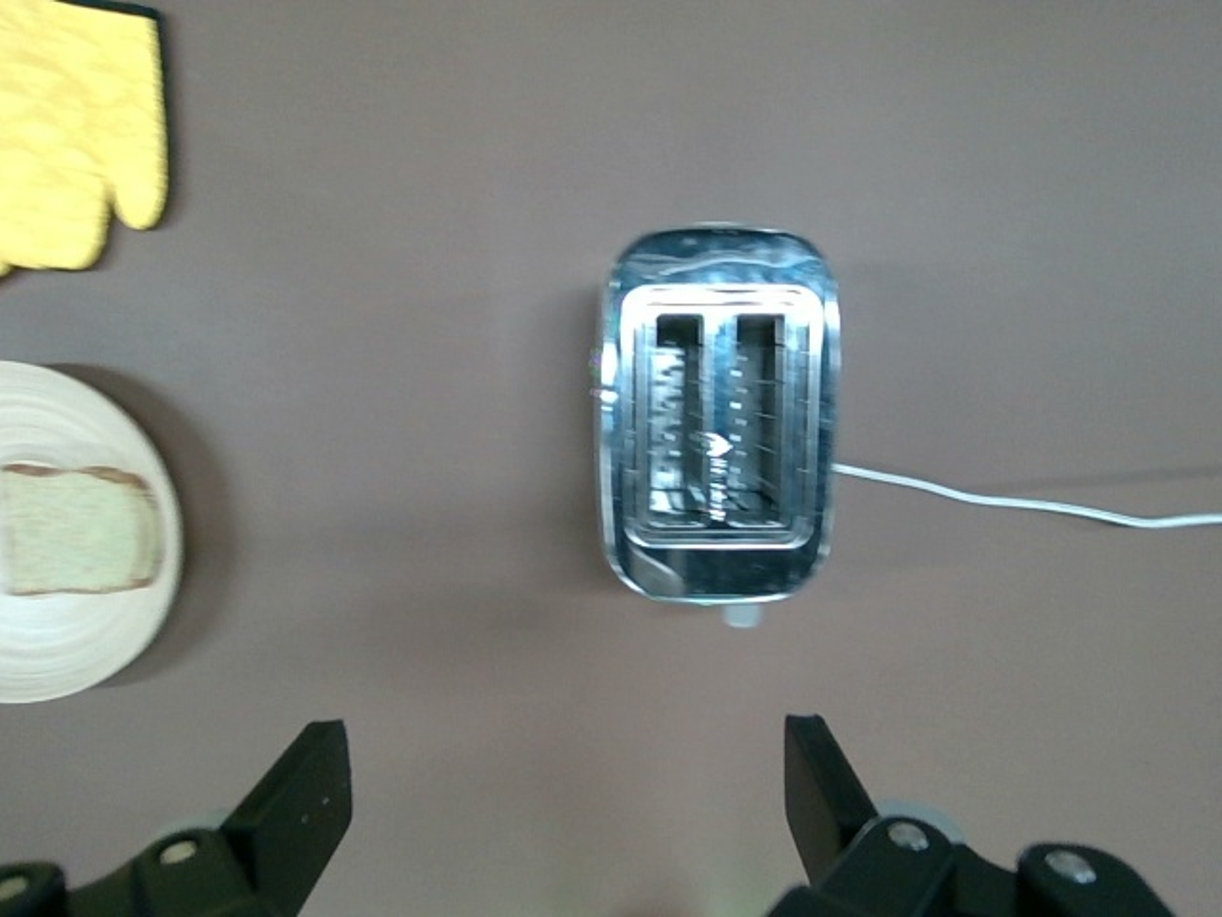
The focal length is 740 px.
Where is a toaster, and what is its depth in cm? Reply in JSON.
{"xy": [724, 436], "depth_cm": 48.3}
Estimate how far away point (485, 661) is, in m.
0.692
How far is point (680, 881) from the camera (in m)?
0.713
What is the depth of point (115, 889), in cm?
10.1
